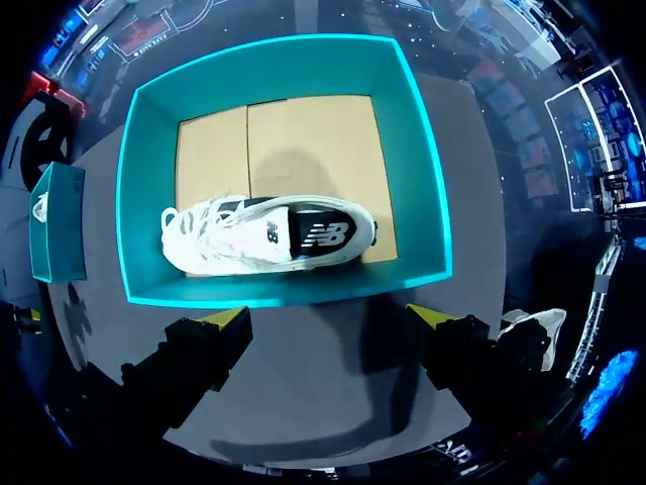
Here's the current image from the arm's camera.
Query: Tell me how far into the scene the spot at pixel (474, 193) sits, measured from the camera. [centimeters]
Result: 33.6 centimeters
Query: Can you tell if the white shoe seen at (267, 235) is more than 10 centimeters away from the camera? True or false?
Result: true
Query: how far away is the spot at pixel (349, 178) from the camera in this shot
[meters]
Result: 0.314 meters
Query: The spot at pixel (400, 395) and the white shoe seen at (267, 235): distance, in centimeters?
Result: 41.1 centimeters
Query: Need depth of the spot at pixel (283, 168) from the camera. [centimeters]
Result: 30.8 centimeters
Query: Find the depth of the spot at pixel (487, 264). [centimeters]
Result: 33.8 centimeters
